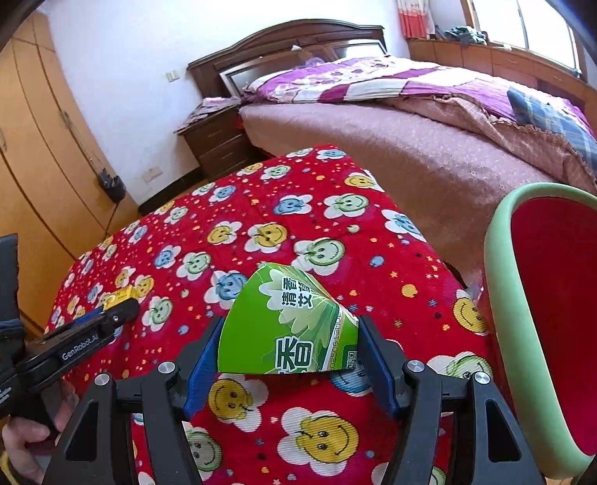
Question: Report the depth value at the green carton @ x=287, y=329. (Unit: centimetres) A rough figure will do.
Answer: Roughly 10 cm.

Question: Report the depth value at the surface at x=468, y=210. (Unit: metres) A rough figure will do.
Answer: Somewhere near 0.41 m.

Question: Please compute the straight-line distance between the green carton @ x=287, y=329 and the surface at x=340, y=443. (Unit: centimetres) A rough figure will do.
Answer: 6 cm

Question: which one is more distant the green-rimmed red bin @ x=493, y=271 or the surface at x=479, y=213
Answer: The surface at x=479, y=213, it's more distant.

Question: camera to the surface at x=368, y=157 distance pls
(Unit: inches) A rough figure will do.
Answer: Maybe 25 in.

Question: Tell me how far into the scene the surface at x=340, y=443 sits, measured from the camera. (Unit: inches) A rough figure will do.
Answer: It's about 3 in away.

